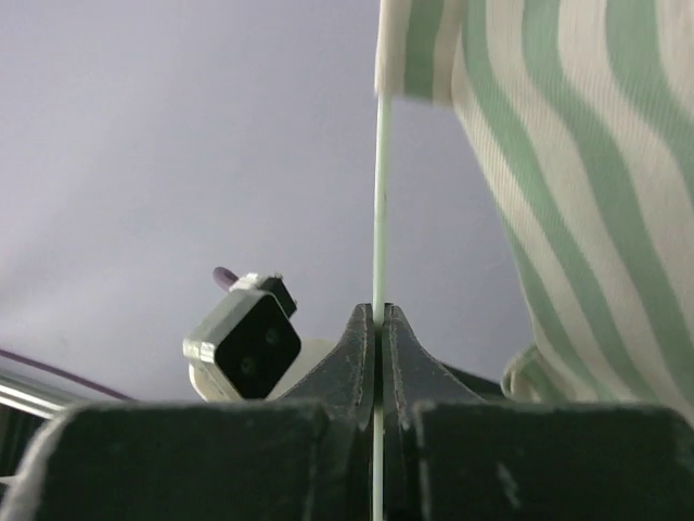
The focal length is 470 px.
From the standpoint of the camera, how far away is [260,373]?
0.719 feet

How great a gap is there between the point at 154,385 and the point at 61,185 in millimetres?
310

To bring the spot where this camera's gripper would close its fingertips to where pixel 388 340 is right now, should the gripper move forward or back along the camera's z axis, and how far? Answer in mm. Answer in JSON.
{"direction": "back", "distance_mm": 37}

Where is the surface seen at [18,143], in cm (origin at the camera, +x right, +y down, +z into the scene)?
(-41.6, -14.9, 62.8)

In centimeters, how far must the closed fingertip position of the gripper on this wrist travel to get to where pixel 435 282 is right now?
49.0

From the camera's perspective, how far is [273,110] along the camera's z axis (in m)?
0.581

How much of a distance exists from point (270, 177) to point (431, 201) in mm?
207

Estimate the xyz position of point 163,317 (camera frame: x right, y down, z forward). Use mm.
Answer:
(-259, 81, 686)

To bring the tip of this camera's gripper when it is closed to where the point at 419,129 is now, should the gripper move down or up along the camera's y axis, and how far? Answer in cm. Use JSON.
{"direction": "up", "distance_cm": 17.9}

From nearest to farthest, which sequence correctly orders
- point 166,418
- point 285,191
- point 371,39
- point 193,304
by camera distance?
point 166,418, point 371,39, point 285,191, point 193,304

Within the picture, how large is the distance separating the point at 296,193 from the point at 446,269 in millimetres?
221

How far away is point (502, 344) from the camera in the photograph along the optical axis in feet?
2.113

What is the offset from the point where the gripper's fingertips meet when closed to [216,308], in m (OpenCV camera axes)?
(-0.071, 0.004, 0.073)

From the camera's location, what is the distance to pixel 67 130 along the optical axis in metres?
0.616

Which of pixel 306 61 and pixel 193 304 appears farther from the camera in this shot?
pixel 193 304

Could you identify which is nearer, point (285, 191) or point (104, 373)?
point (285, 191)

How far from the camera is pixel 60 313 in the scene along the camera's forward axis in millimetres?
703

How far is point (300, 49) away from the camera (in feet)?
1.825

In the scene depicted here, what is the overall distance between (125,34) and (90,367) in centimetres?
47.0

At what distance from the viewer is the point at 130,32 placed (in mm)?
569

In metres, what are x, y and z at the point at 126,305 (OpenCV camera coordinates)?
(-0.310, 0.064, 0.687)

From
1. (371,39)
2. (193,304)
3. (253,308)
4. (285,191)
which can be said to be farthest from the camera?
(193,304)

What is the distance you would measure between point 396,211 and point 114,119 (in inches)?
14.57

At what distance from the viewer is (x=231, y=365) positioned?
0.676 ft

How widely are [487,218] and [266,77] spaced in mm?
325

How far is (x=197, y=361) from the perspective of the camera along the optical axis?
0.682 feet
